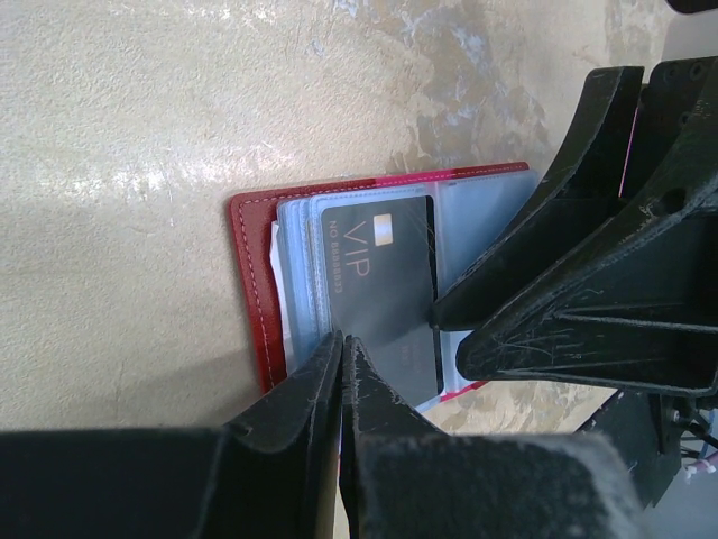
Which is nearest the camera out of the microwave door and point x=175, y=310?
Not visible
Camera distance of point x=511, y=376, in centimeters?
14.9 cm
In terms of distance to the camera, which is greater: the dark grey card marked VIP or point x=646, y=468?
Point x=646, y=468
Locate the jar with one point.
Not in this picture
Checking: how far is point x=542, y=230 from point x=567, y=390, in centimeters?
15.4 cm
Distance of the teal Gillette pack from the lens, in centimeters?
No teal Gillette pack in this image
